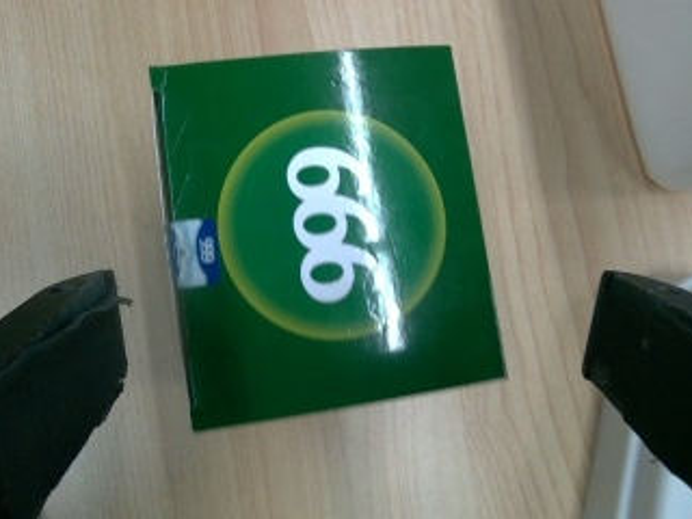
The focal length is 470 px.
The estimated width of the green box is 73 mm.
In camera coordinates, the green box has a depth of 109 mm.
